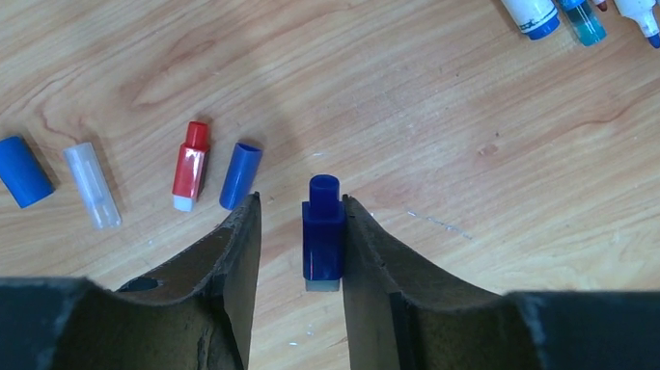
In camera coordinates, the blue cap located at 10,156 has a depth of 18.3 cm.
I need to move sideways to line up with the blue cap located at 10,156, and the move is 13.0 cm left.
